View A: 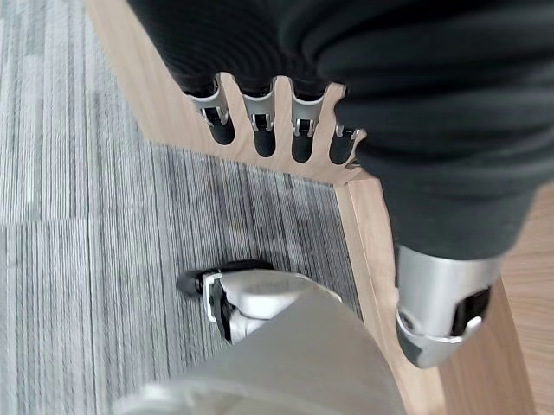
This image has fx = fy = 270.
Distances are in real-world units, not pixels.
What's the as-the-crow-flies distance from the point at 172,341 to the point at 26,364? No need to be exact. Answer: 225 mm.
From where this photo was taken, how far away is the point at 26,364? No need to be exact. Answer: 436 mm.
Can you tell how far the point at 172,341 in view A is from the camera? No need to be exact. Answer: 497 mm.
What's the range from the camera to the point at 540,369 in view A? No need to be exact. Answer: 553 mm.
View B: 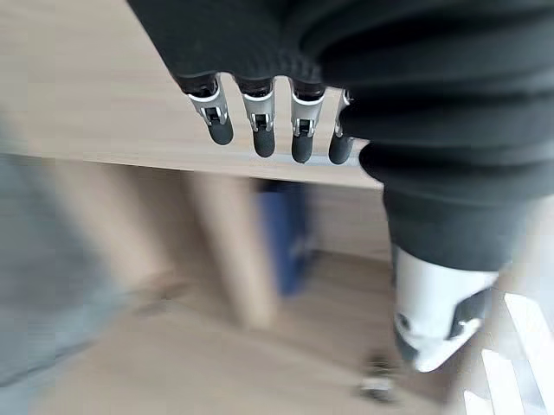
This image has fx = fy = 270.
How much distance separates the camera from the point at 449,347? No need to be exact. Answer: 78 mm.
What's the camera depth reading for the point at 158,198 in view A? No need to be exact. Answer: 543 mm.
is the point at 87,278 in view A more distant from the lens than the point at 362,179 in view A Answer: No.
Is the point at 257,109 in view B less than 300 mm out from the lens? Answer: Yes.
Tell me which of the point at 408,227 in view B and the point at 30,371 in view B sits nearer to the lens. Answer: The point at 408,227 in view B.
